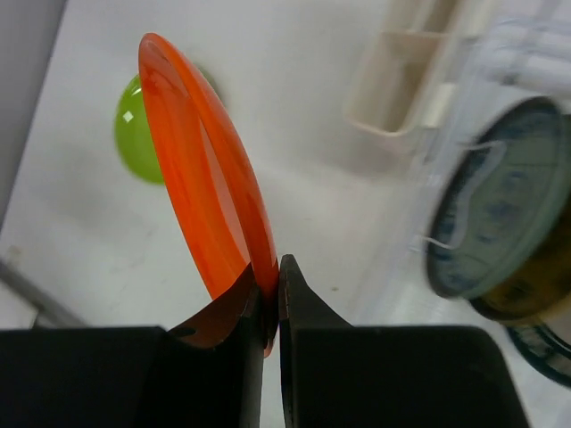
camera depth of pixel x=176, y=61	4.7 in
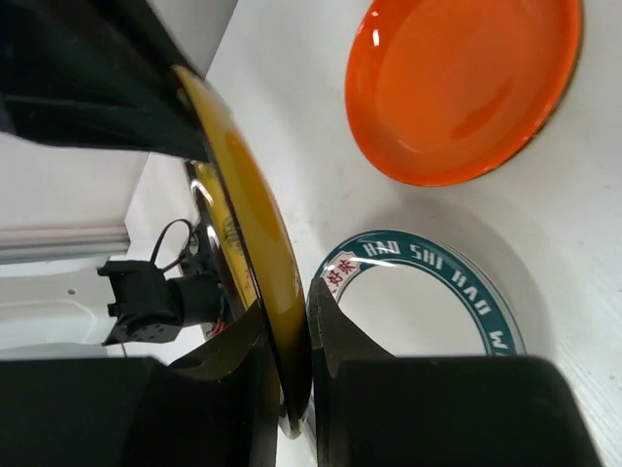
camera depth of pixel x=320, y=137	13.9 in
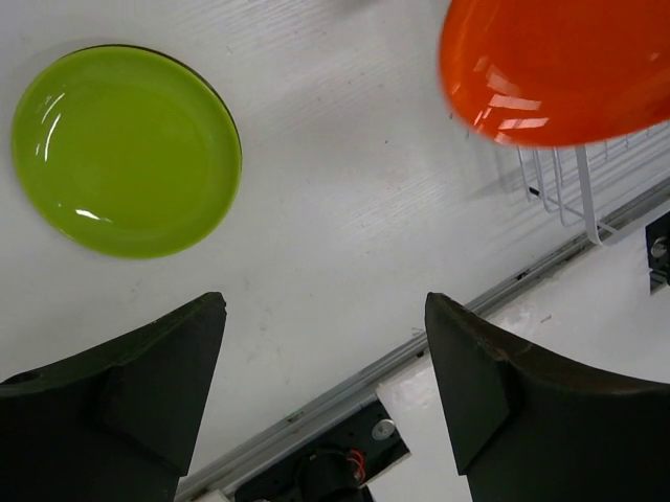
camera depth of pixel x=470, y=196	16.8 in
